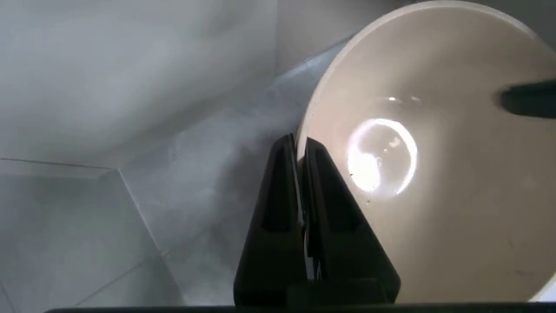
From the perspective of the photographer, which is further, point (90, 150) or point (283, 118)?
point (283, 118)

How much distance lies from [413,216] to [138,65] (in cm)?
32.5

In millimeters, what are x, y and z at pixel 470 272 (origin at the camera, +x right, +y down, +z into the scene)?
(107, 62, 155)

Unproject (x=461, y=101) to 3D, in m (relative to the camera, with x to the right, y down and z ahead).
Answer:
(0.109, -0.035, 0.166)

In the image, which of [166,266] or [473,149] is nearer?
[473,149]

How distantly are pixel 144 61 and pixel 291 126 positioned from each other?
0.429m

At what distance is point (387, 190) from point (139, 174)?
0.623 metres

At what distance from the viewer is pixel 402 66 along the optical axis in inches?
6.07

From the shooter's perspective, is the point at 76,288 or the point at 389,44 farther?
the point at 76,288

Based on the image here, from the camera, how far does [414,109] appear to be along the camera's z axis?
176mm

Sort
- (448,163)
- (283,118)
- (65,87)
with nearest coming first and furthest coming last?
(448,163) < (65,87) < (283,118)

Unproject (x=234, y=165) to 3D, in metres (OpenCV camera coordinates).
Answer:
(-0.102, 0.013, 0.688)

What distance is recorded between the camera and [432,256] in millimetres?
169

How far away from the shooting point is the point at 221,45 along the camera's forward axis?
1.273 feet

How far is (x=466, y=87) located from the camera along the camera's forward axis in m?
0.161

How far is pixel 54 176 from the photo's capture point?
1.506 feet

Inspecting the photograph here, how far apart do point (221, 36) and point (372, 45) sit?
28.3 cm

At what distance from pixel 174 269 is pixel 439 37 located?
67.5 centimetres

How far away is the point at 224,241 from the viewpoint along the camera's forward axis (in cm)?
66.5

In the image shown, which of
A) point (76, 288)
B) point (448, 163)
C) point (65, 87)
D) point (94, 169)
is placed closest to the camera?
point (448, 163)

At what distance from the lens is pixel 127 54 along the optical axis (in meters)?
0.301

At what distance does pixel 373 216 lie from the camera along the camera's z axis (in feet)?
0.594

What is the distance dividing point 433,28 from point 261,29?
31.5cm
